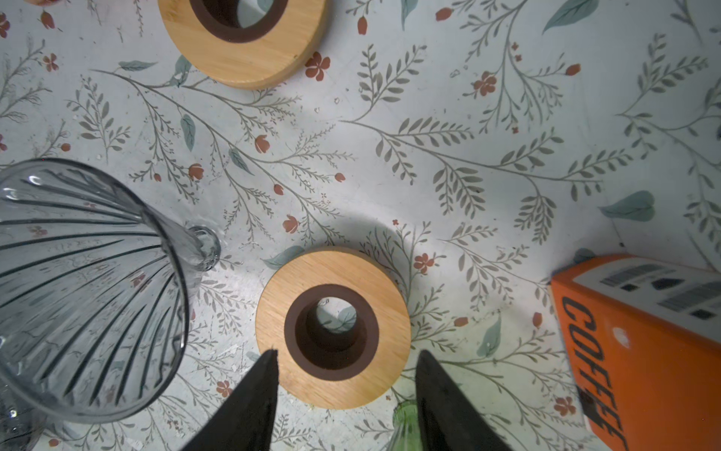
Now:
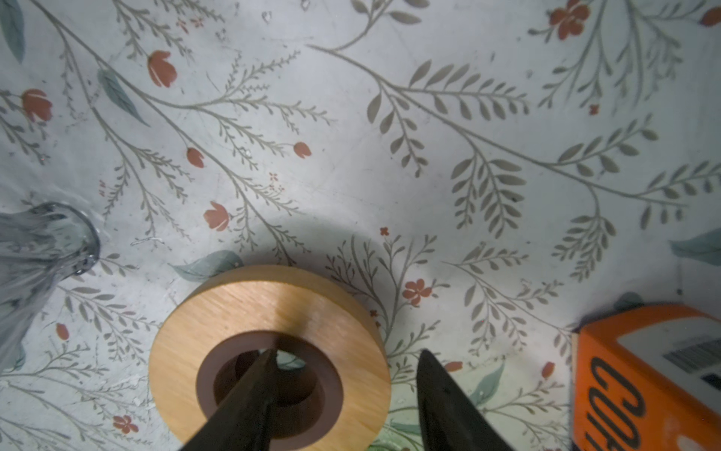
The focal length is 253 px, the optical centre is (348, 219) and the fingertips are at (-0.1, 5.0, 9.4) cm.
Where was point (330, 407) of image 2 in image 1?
[371, 340]
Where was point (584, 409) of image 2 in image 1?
[571, 347]
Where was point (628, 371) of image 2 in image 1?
[580, 297]
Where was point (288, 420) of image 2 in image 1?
[343, 358]
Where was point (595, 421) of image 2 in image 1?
[579, 353]
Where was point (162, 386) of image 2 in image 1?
[263, 330]
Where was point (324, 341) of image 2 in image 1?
[363, 289]
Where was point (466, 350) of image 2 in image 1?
[468, 307]
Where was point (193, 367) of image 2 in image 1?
[283, 314]
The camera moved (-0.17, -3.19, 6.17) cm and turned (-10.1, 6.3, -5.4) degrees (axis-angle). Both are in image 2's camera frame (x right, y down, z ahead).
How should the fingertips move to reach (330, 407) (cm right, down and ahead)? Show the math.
In image 1: (371, 340)
Lens distortion: small
With the camera's turn undone = (371, 340) rotated by (10.1, -6.3, 5.4) degrees = (334, 289)
Parallax in y = 289 - 407 = -118 px
Pixels from centre = 289 - 219 = 70 px
Depth = (focal length * move down - pixels from centre * move ahead) / parallax = (253 * (-3.19) - 70 * 6.17) / (-118) = (-807.07 - 431.9) / (-118) = -1238.97 / (-118) = 10.5 cm
Right of the camera: about -0.7 cm
Down from the camera: about 7.3 cm
From the fingertips = (right, down, depth) - fingertips = (-0.7, 7.3, 10.5) - (-0.1, 5.0, 9.4) = (-0.6, 2.3, 1.1) cm
Would the fingertips close on that exact spot? no
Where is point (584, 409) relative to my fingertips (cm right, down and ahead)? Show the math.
In image 1: (571, 347)
Lens distortion: small
With the camera's turn undone = (571, 347) rotated by (10.1, -6.3, 5.4) degrees = (504, 303)
Parallax in y = 303 - 409 = -106 px
Pixels from centre = 303 - 219 = 84 px
Depth = (focal length * move down - pixels from centre * move ahead) / parallax = (253 * (-3.19) - 84 * 6.17) / (-106) = (-807.07 - 518.28) / (-106) = -1325.35 / (-106) = 12.5 cm
Right of the camera: about 11.7 cm
Down from the camera: about 8.8 cm
From the fingertips = (right, down, depth) - fingertips = (11.7, 8.8, 12.5) - (-0.1, 5.0, 9.4) = (11.8, 3.8, 3.1) cm
Would the fingertips close on that exact spot? no
